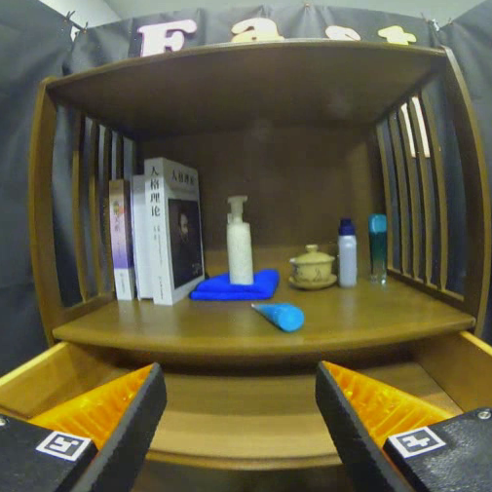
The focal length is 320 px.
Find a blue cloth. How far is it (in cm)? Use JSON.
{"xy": [216, 290], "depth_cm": 52.3}
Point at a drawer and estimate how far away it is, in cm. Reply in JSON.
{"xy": [243, 441], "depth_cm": 27.9}
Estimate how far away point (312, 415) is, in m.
0.32
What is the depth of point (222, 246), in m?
0.67
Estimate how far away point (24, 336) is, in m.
0.80
